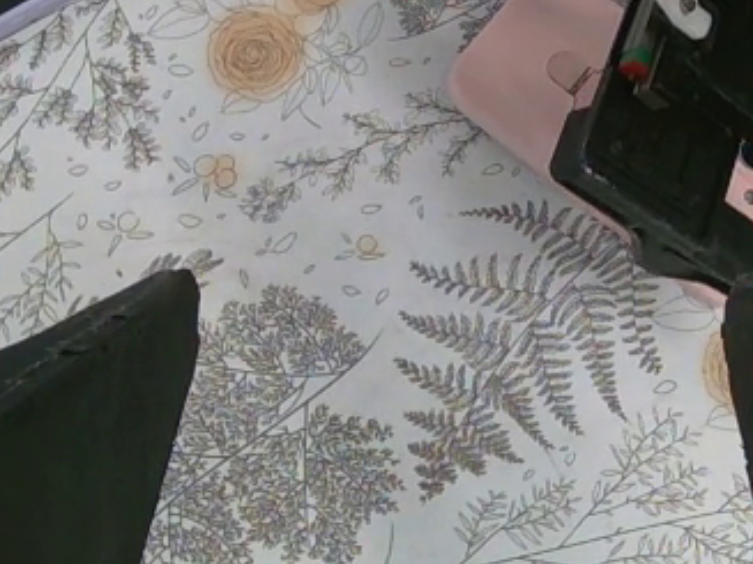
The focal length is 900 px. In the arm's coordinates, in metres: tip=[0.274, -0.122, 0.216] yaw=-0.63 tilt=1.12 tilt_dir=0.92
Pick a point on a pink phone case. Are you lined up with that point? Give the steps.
Pink phone case: pixel (533, 70)
Going straight down, the gripper lands at: (434, 360)
Gap right in the picture ≈ 0.038 m
Gap up in the picture ≈ 0.117 m
Picture right, in the arm's axes = (cos(yaw), sin(yaw)) = (cos(-0.63), sin(-0.63)) = (0.808, -0.589)
Picture up, in the arm's axes = (-sin(yaw), cos(yaw)) = (0.589, 0.808)
Move = gap right × picture right + gap up × picture up = 0.038 × (0.808, -0.589) + 0.117 × (0.589, 0.808) = (0.100, 0.072) m
New position = tip + move = (0.274, -0.122) + (0.100, 0.072) = (0.374, -0.050) m
Distance to move = √(0.100² + 0.072²) = 0.123 m
Lined up (within 0.02 m)? 0.123 ≥ 0.02, so no
